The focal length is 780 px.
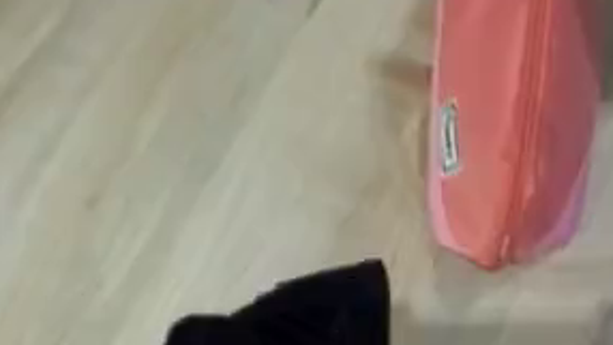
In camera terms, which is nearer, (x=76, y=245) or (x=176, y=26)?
(x=76, y=245)

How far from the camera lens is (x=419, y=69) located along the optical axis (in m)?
0.450

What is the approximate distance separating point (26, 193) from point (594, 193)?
12.67 inches

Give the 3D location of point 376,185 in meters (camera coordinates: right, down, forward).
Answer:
(0.039, 0.007, 0.434)

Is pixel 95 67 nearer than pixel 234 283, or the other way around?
pixel 234 283

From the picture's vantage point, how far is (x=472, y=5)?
39.8 cm

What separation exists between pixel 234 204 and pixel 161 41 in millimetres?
112

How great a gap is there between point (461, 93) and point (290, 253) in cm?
12.9

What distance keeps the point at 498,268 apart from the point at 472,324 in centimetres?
3.5

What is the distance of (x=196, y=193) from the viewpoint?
451 mm

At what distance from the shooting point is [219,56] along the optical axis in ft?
1.552

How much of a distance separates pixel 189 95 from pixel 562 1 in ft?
0.718

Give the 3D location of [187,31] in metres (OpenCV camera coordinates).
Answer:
(-0.069, -0.084, 0.482)

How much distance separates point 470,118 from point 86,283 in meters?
0.232

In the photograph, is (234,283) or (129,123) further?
(129,123)

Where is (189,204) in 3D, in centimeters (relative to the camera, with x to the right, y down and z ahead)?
(-6.5, 1.9, 45.0)

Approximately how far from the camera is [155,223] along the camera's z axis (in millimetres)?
450

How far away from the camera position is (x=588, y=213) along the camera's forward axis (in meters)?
0.409

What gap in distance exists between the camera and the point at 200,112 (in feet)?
1.526

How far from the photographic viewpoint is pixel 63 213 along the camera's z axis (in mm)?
461

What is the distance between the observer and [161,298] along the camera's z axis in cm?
43.6
